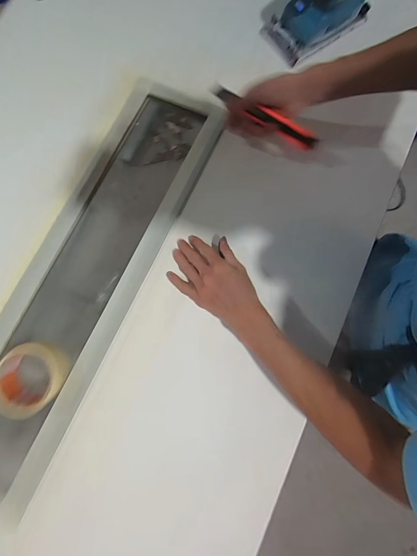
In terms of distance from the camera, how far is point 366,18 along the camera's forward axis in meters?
0.518

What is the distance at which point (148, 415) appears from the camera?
52.1 centimetres

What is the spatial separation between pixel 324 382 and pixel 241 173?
34.8 cm

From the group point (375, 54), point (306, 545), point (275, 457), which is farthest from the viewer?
point (306, 545)

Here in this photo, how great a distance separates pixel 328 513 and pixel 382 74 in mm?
1832

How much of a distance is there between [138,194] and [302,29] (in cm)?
101.9

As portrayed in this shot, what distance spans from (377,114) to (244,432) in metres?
0.647

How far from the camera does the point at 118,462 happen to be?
0.485 metres

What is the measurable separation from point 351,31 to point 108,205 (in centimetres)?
107.5

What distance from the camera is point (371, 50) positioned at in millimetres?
355

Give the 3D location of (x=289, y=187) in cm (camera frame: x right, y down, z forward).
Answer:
(15.0, -17.7, 51.8)

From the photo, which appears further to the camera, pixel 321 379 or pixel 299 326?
pixel 299 326

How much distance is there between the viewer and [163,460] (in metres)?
0.511

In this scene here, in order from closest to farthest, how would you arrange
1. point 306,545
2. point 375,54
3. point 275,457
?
point 375,54 < point 275,457 < point 306,545

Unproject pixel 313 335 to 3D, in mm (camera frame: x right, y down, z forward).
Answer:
(164, 82, 484)

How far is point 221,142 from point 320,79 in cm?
16.9

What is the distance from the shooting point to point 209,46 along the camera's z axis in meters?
0.565

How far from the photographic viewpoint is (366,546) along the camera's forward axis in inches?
60.34

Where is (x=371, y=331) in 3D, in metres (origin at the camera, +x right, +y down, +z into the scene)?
(0.286, 0.085, 0.550)

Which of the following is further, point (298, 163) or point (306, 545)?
point (306, 545)

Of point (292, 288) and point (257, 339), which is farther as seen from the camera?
point (292, 288)

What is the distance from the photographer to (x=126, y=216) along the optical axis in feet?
4.328

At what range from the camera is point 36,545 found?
44.4 cm
